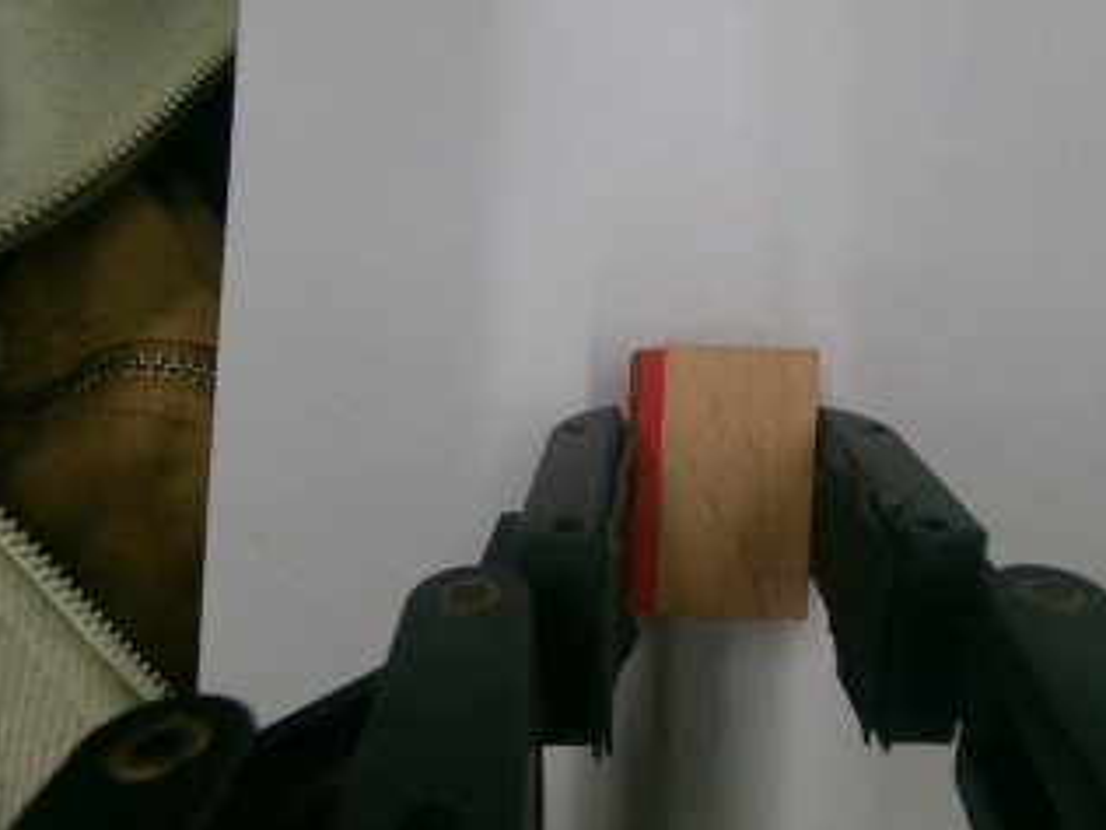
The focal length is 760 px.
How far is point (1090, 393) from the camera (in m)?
0.112
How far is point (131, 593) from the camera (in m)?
0.147
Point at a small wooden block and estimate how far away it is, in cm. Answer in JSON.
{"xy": [722, 411], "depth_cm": 8.8}
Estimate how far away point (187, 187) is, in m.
0.177
